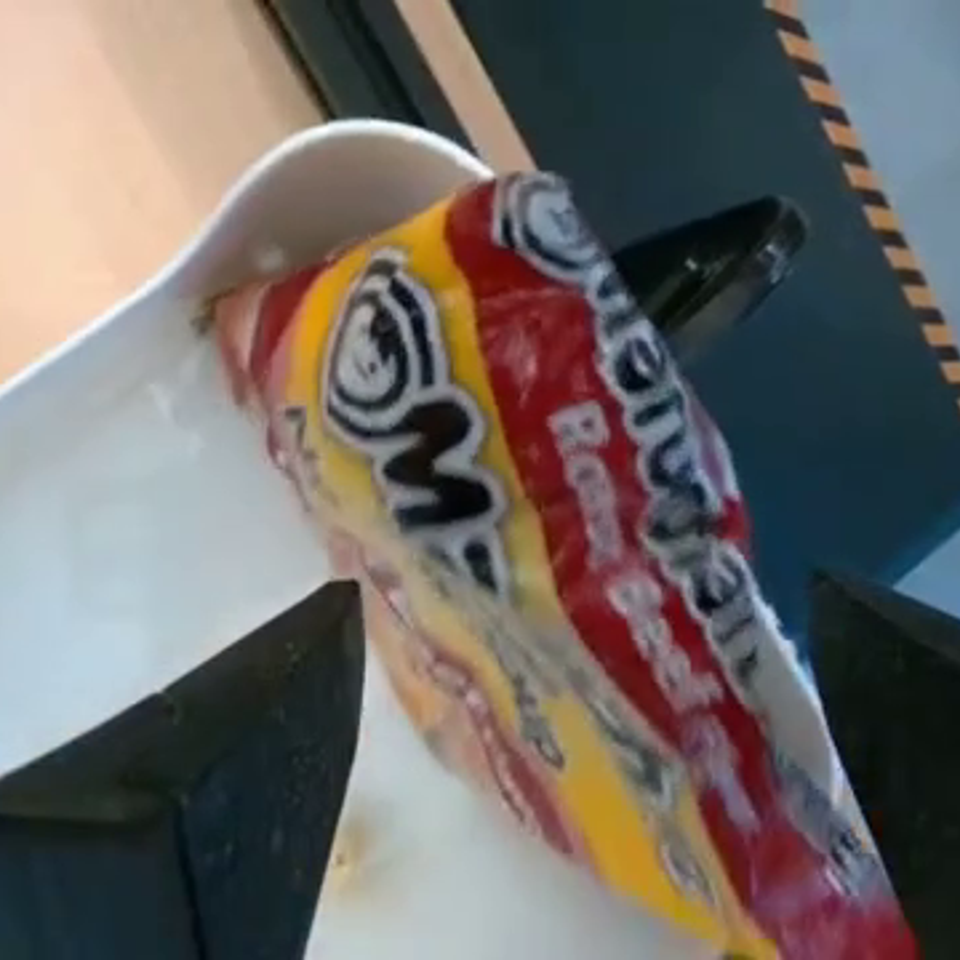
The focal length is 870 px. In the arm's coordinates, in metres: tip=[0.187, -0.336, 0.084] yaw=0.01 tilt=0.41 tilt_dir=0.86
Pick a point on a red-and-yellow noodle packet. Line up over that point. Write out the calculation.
Red-and-yellow noodle packet: pixel (564, 534)
Where the gripper would land: (580, 626)
Error right in the image ≈ -0.008 m
Error up in the image ≈ 0.014 m
Image right, in the arm's axes = (cos(yaw), sin(yaw)) = (cos(0.01), sin(0.01)) = (1.000, 0.010)
Image up, in the arm's axes = (-sin(yaw), cos(yaw)) = (-0.010, 1.000)
Move = error right × image right + error up × image up = -0.008 × (1.000, 0.010) + 0.014 × (-0.010, 1.000) = (-0.008, 0.014) m
Goal = tip + move = (0.187, -0.336) + (-0.008, 0.014) = (0.179, -0.322) m
Length of the move = √((-0.008)² + 0.014²) = 0.016 m
Lined up before moving (within 0.02 m)? 0.016 < 0.02, so yes
